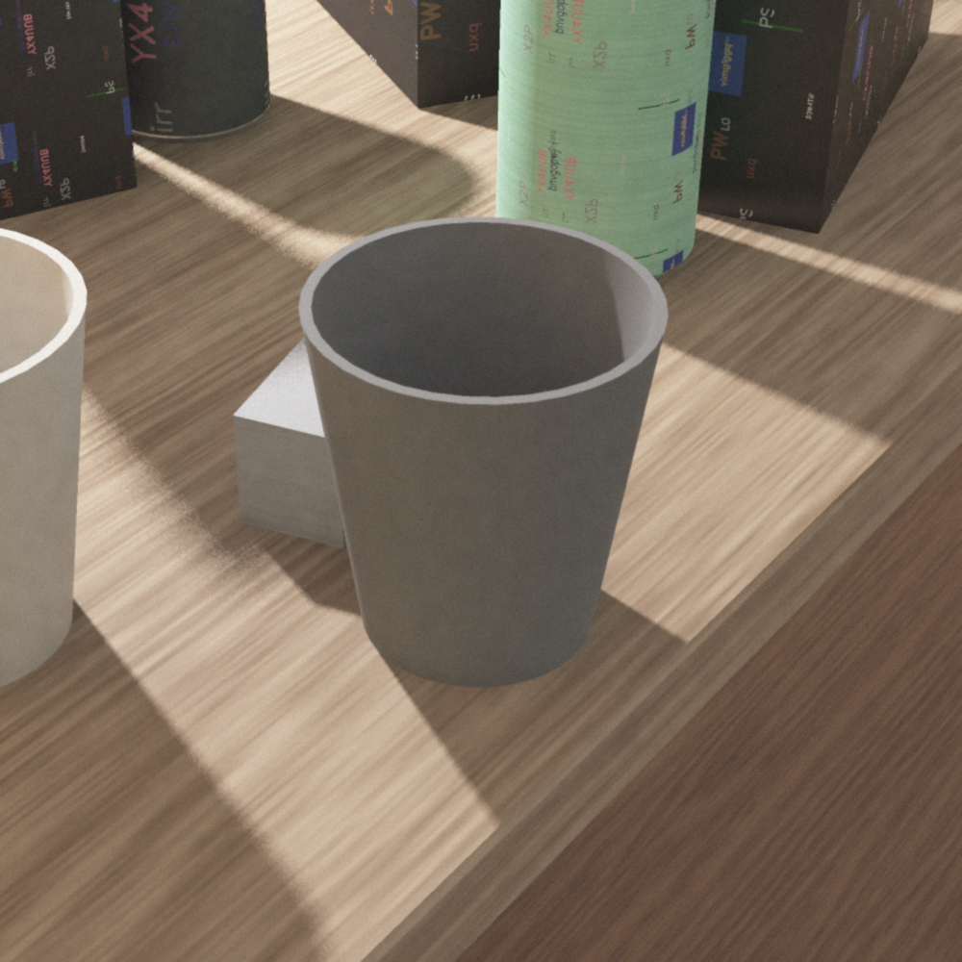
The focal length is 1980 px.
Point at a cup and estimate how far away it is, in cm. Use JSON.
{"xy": [476, 477], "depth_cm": 46.0}
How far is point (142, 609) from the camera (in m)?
0.535
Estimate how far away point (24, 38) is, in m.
0.682
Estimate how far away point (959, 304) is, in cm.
67.6
